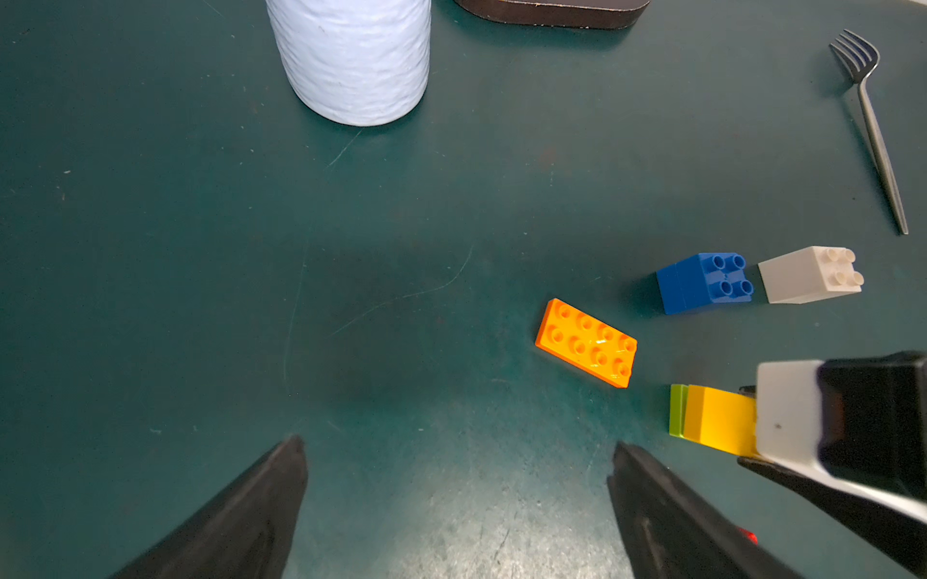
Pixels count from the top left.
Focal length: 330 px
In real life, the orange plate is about 64 mm long.
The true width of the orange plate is 32 mm.
